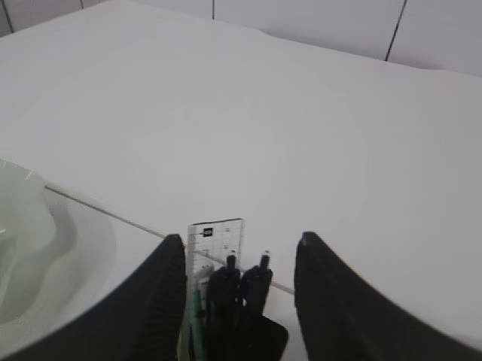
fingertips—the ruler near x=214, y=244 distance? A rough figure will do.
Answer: roughly 7 centimetres
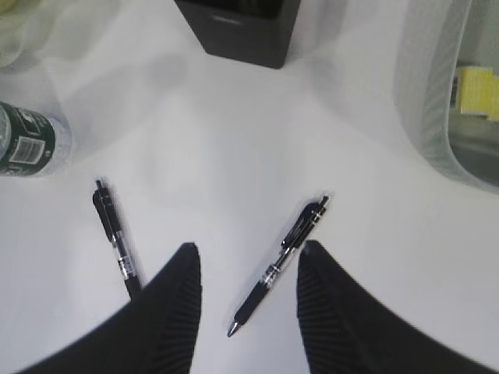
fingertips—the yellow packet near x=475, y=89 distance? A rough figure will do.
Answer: roughly 26 centimetres
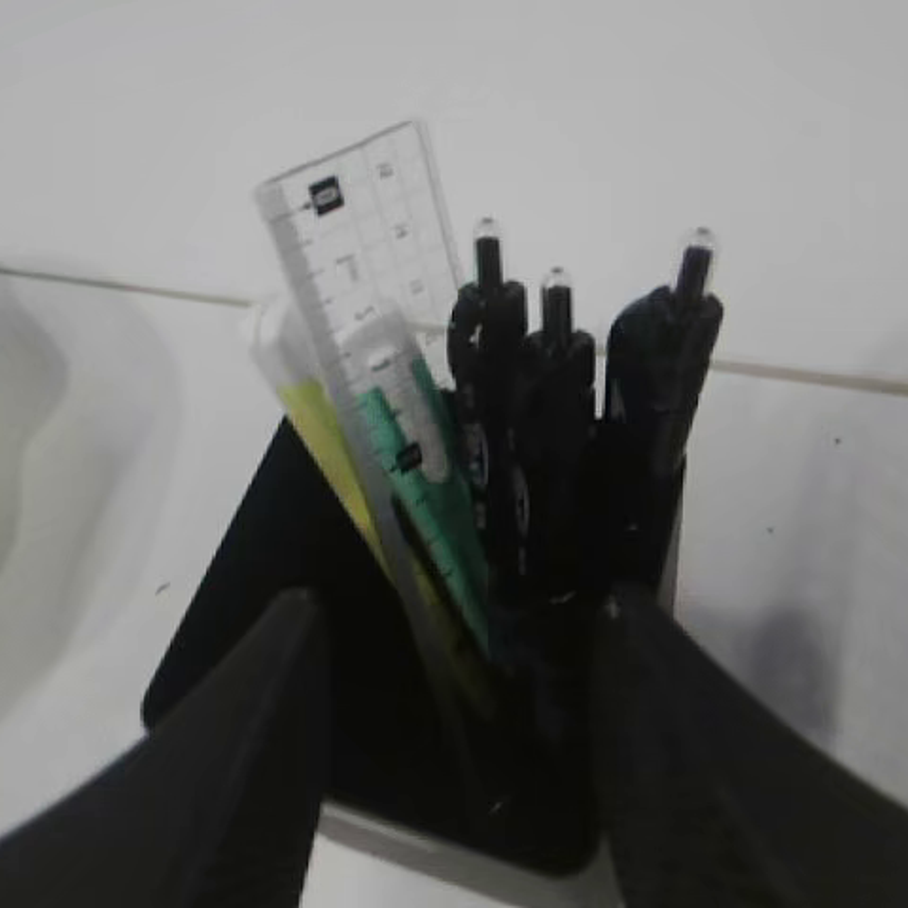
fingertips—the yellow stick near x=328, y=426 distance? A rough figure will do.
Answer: roughly 5 centimetres
